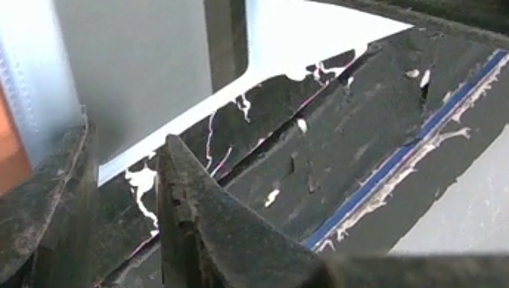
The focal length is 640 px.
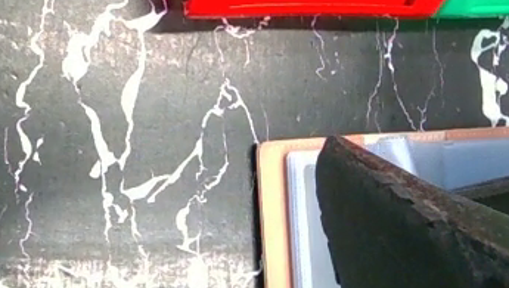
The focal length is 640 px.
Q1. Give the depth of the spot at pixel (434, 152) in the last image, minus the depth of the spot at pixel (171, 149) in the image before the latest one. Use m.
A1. 0.199 m

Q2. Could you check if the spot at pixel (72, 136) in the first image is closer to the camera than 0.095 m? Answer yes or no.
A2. no

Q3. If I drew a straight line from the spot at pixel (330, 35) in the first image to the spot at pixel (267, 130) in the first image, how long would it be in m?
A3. roughly 0.037 m

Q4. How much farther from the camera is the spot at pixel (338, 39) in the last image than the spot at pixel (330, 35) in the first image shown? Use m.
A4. 0.106 m

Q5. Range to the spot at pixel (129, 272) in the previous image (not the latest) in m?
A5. roughly 0.202 m

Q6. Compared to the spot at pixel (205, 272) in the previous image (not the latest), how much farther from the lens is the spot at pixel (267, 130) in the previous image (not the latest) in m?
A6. roughly 0.142 m

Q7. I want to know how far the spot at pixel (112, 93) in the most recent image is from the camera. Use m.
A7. roughly 0.274 m

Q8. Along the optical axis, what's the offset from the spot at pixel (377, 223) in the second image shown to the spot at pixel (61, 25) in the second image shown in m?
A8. roughly 0.143 m

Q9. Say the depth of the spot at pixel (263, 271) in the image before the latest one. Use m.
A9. roughly 0.076 m

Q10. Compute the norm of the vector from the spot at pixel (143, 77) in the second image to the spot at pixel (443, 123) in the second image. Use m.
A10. roughly 0.160 m

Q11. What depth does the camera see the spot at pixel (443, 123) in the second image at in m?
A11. roughly 0.349 m

